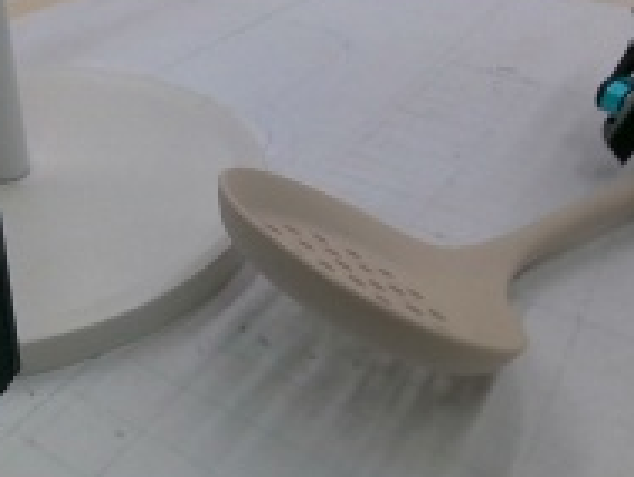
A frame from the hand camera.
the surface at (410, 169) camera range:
337 millimetres
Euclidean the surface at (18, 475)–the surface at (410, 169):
212 millimetres
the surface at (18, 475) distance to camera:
189 millimetres
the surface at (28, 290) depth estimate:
231 millimetres
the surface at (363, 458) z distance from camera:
203 millimetres
